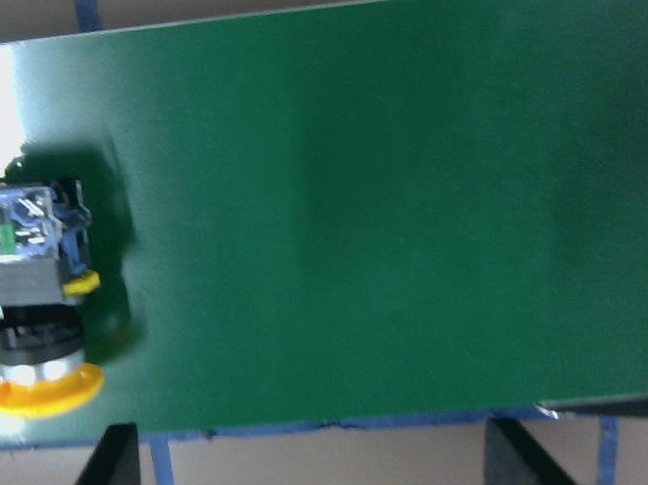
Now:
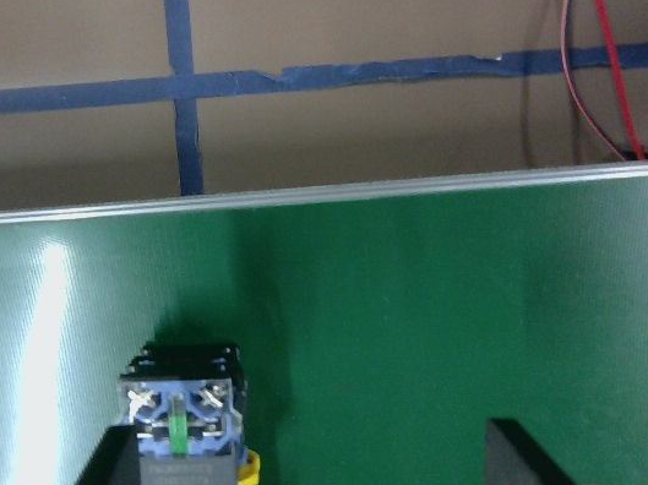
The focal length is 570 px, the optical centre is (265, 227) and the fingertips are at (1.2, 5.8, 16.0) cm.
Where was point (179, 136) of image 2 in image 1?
[78, 1]
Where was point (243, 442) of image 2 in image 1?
[79, 258]
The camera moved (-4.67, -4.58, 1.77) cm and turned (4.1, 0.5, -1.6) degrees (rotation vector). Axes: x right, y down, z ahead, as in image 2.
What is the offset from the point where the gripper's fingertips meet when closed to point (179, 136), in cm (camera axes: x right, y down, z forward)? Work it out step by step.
Match in image 1: (78, 1)
Lens distortion: small
Without the rotation = (78, 1) rotated by (-4.1, -0.5, 1.6) degrees = (83, 41)
Disparity in x = 83 − 179 = -96 px
Pixels from centre = 83 − 265 = -182 px
Depth = (focal length × move right − pixels from centre × move ahead) ÷ disparity = (570 × (-4.67) − (-182) × 1.77) ÷ (-96) = (-2661.9 − (-322.14)) ÷ (-96) = -2339.76 ÷ (-96) = 24.4 cm
Right of the camera = (x − centre x) × depth ÷ focal length = (179 − 265) × 24.4 ÷ 570 = -3.7 cm
Down from the camera = (y − centre y) × depth ÷ focal length = (136 − 227) × 24.4 ÷ 570 = -3.9 cm
Offset = (right, down, depth) − fingertips = (-3.7, -3.9, 24.4) − (1.2, 5.8, 16.0) = (-4.9, -9.7, 8.4) cm
Between the fingers? no
